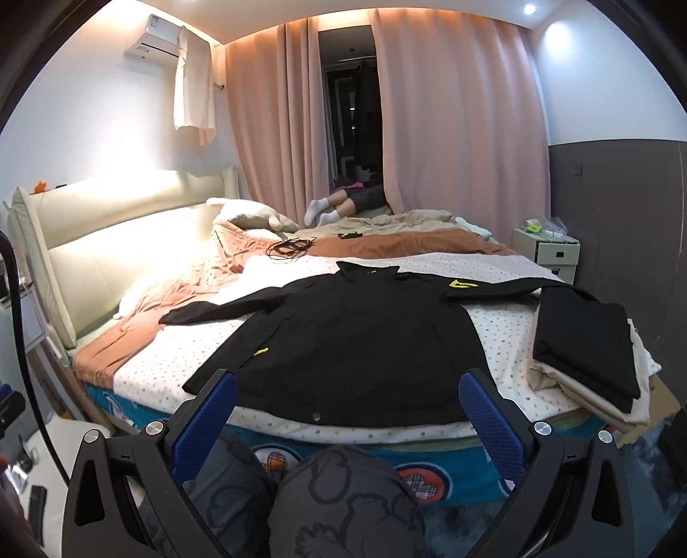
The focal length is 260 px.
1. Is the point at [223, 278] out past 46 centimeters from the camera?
Yes
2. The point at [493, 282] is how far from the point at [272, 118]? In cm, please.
186 centimeters
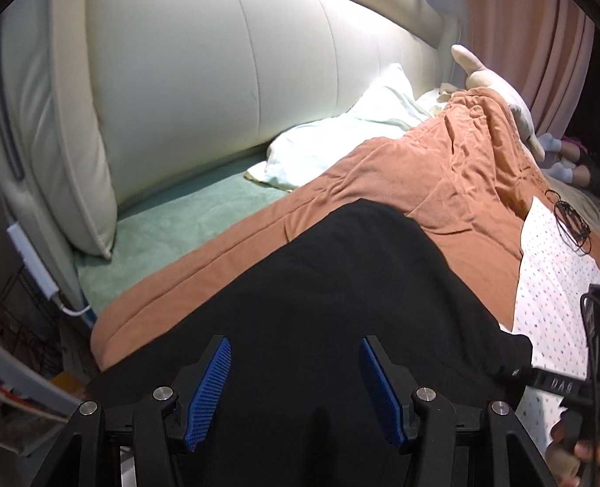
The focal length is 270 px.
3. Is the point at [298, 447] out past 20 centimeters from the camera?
No
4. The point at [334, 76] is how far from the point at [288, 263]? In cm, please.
45 centimeters
